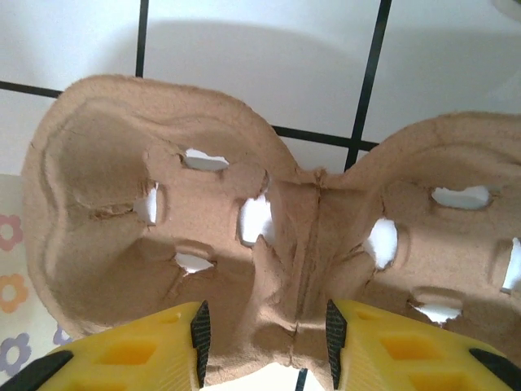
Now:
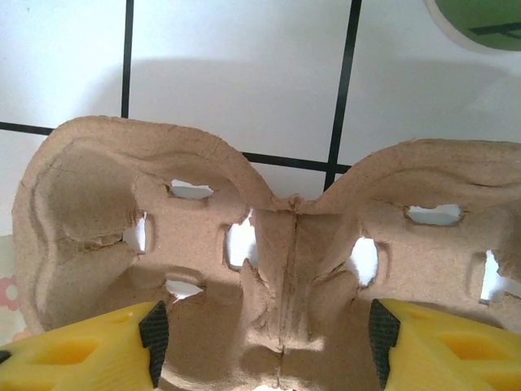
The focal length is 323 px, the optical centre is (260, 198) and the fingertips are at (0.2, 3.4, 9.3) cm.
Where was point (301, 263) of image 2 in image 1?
[323, 239]
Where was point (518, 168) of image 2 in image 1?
out of view
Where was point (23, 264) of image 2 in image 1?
[32, 228]
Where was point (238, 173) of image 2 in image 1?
[261, 141]
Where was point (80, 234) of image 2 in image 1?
[91, 201]
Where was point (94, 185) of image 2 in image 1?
[106, 151]
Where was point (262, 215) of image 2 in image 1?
[283, 188]
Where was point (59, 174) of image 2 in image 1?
[70, 137]
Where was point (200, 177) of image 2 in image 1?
[218, 147]
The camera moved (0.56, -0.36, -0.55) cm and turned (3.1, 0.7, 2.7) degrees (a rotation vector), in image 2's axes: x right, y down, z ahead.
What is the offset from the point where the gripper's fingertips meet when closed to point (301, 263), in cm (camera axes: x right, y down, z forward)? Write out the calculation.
Match in image 1: (323, 239)
Lens distortion: small
Corrected for the turn = (323, 239) rotated by (-3.1, -0.7, -2.7) degrees = (322, 254)
Shift in x = 322 − 301 = 21 px
Pixels from centre = 322 − 260 = 62 px
Depth = (focal length × move right − pixels from centre × move ahead) / shift = (323 × 0.56 − 62 × (-0.55)) / 21 = (180.88 − (-34.1)) / 21 = 214.98 / 21 = 10.2 cm
Right of the camera = (x − centre x) × depth / focal length = (301 − 260) × 10.2 / 323 = 1.3 cm
Down from the camera = (y − centre y) × depth / focal length = (263 − 198) × 10.2 / 323 = 2.1 cm
From the fingertips = (right, down, depth) − fingertips = (1.3, 2.1, 10.2) − (0.2, 3.4, 9.3) = (1.1, -1.3, 0.9) cm
Between the fingers? maybe
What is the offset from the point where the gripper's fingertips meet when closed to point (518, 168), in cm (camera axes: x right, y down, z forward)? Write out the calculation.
Match in image 1: out of view, so can't triangulate
Depth by eye ≈ 8.6 cm
Right of the camera = (x − centre x) × depth / focal length = (518 − 260) × 8.6 / 323 = 6.9 cm
Down from the camera = (y − centre y) × depth / focal length = (168 − 198) × 8.6 / 323 = -0.8 cm
From the fingertips = (right, down, depth) − fingertips = (6.9, -0.8, 8.6) − (0.2, 3.4, 9.3) = (6.7, -4.2, -0.7) cm
Between the fingers? no
